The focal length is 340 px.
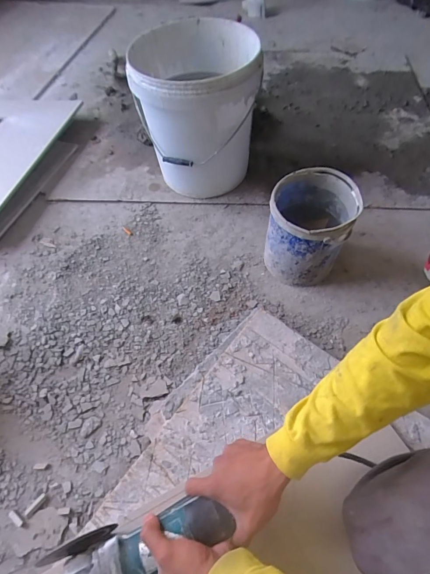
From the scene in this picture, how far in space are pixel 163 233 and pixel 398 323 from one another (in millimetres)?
630

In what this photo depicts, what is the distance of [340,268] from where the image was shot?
78.4 centimetres

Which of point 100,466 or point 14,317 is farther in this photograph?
point 14,317

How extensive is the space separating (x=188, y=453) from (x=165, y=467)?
0.040m

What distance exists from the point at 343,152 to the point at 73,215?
2.569 feet

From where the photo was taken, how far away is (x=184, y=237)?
85.3 cm

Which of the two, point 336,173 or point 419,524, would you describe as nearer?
point 419,524

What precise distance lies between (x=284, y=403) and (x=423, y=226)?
581 millimetres

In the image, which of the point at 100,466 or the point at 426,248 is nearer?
the point at 100,466

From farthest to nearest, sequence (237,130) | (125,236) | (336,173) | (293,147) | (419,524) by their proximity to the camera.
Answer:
(293,147) → (125,236) → (237,130) → (336,173) → (419,524)

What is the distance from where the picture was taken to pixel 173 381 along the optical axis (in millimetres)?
664

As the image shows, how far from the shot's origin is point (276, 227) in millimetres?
668

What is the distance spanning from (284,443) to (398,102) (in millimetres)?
1138

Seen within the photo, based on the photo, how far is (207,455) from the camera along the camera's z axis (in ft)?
1.769

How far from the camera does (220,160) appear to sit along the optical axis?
79.8 cm

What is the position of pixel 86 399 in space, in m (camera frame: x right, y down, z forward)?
(-0.250, 0.219, 0.653)

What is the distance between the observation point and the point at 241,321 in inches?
27.74

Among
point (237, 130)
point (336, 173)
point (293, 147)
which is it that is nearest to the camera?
point (336, 173)

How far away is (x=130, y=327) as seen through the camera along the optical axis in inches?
28.63

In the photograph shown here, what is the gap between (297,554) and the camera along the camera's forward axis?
46.0 cm

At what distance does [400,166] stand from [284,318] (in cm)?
57.4

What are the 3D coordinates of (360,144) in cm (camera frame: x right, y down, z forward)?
(42.9, -42.0, 99.1)

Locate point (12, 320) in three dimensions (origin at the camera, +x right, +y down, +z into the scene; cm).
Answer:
(-45.3, 7.5, 75.1)
